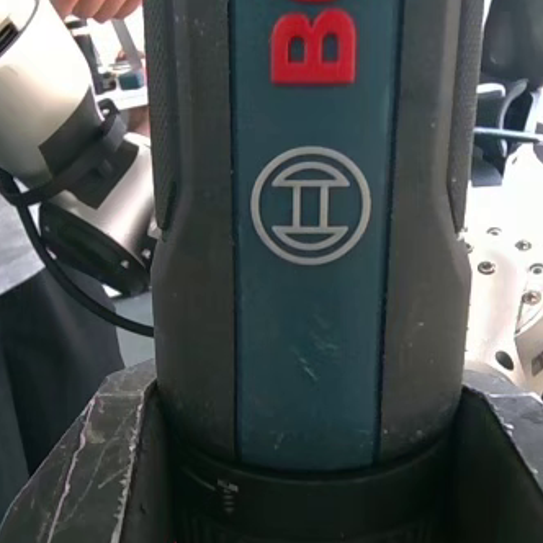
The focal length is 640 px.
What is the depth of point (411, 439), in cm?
7.2
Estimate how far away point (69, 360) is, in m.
0.646
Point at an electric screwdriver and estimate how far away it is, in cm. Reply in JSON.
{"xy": [314, 43], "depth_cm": 5.9}
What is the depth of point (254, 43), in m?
0.060
